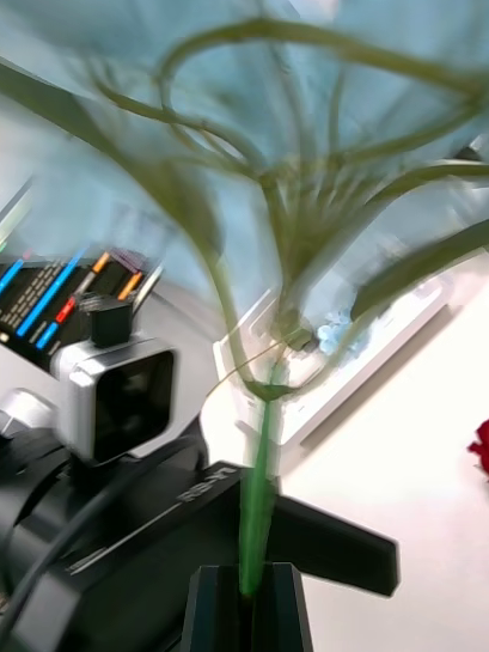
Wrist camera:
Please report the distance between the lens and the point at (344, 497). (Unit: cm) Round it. roughly 60 cm
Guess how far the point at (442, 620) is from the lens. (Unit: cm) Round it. roughly 43 cm
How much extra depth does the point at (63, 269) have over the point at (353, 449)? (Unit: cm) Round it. roughly 124 cm
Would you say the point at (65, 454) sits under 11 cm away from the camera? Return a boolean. false
